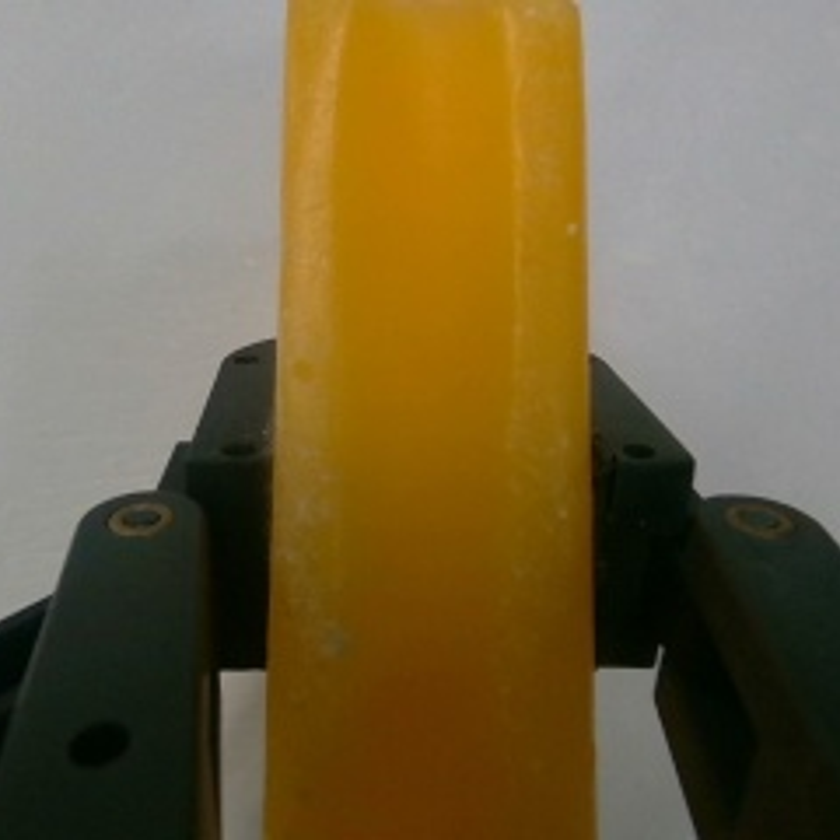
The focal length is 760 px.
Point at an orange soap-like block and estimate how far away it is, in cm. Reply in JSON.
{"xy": [432, 593], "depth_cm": 7.6}
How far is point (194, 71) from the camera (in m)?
0.14
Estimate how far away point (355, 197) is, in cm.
8.2
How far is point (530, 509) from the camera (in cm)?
7.7
